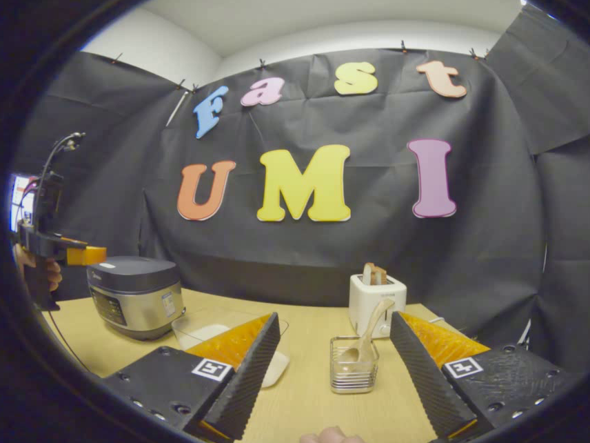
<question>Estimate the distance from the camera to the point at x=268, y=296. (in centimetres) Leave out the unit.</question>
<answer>79.0</answer>
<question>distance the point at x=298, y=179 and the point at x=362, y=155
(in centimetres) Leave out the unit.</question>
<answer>24.5</answer>
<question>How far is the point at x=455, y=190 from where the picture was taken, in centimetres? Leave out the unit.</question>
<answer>59.0</answer>
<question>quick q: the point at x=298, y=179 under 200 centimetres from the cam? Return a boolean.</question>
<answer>true</answer>
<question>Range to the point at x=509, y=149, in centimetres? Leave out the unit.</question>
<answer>48.7</answer>
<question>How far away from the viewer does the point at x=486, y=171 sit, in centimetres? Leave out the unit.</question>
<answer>54.2</answer>
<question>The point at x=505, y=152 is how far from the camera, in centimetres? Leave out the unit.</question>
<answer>49.8</answer>
